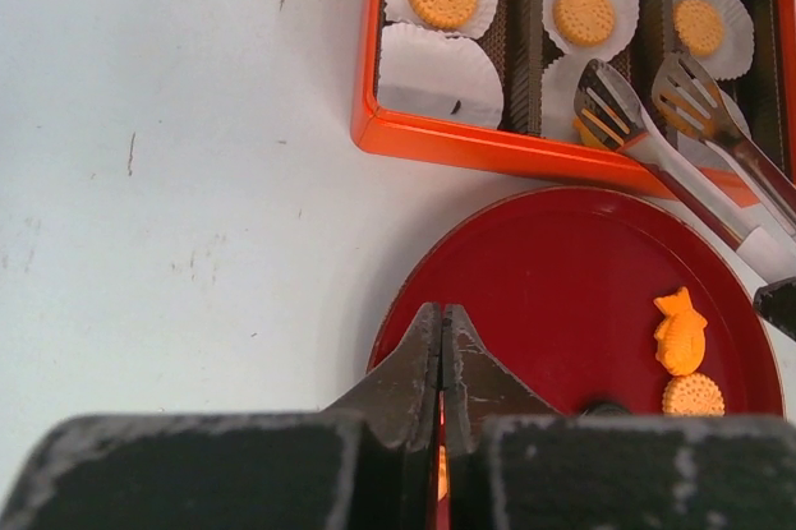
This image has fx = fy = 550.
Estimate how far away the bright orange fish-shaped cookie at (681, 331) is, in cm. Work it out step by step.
Real size ≈ 6.1 cm
Opposite edges: (681, 289), (681, 374)
Apparent size = 374 - 289 = 85 px
Depth = focal length × real size / apparent size = 550 × 6.1 / 85 = 39.5 cm
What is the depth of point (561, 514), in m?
0.03
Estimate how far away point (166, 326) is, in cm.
30.3
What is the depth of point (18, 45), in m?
0.30
